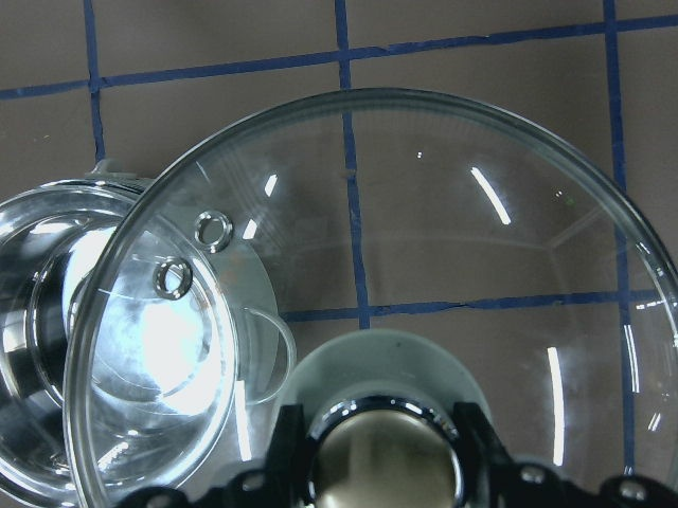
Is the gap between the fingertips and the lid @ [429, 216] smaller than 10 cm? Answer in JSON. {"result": false}
